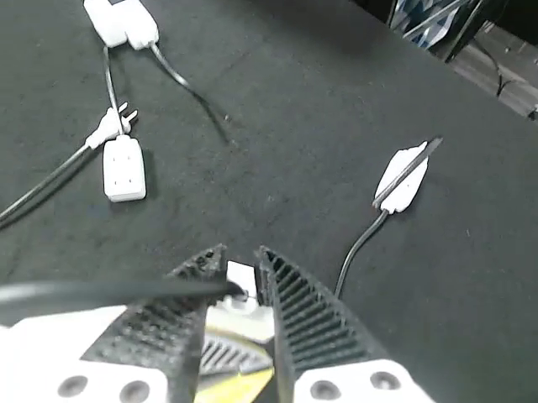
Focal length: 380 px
Prompt: Does a 7.8 cm opening suffice to grasp the white plug at <123, 176> across its width?
Response: Yes.

Prompt: What depth does the camera see the white plug at <123, 176> at in cm?
Response: 31.9

